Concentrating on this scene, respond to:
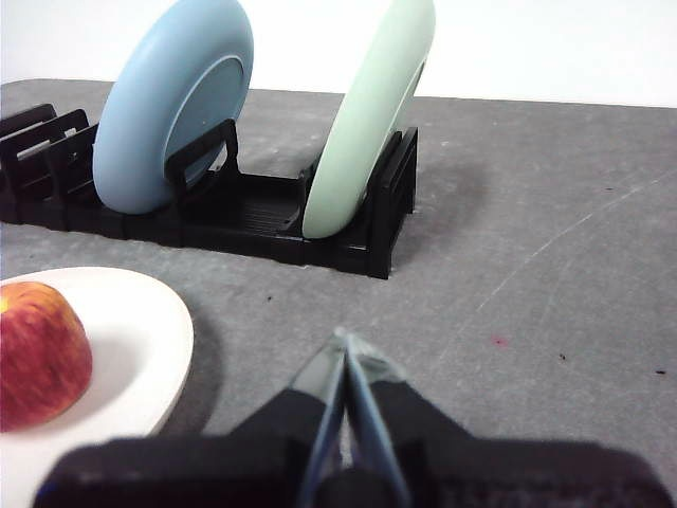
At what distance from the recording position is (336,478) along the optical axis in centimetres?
8.1

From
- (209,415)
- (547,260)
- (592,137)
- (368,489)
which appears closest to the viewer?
(368,489)

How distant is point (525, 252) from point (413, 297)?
10.9cm

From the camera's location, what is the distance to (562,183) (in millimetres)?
480

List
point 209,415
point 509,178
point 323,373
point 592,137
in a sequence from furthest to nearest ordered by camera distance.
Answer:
point 592,137
point 509,178
point 209,415
point 323,373

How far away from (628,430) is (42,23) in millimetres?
1075

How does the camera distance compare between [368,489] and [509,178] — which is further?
[509,178]

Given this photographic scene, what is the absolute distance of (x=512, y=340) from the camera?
0.30 meters

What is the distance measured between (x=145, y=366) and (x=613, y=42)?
0.70 m

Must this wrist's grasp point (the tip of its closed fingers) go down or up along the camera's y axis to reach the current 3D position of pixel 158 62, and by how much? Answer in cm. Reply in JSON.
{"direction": "up", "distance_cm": 14.7}

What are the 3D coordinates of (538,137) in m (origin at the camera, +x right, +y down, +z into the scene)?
(0.236, -0.142, 0.589)

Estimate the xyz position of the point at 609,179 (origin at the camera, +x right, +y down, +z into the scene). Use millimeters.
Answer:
(265, -74, 483)

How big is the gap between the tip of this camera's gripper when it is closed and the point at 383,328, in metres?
0.18

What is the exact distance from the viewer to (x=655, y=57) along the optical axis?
64.6cm

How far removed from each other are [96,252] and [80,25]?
666 mm

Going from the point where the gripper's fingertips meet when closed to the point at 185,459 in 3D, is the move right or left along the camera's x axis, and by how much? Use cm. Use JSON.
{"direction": "left", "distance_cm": 1.8}

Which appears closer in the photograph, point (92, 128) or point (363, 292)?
point (363, 292)

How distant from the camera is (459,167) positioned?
1.712ft

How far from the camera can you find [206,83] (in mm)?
358

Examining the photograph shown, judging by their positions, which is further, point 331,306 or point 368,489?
point 331,306

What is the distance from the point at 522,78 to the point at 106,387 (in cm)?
67.2

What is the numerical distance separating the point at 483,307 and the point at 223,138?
0.905ft

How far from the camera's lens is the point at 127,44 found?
2.804 ft

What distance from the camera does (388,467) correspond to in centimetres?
7.7

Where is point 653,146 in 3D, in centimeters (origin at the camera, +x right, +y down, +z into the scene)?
(35.2, -12.2, 55.1)

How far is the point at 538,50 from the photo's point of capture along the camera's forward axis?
680 mm

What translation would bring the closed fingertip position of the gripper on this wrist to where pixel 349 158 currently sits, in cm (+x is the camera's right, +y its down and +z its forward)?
(0.2, -8.2, 14.9)
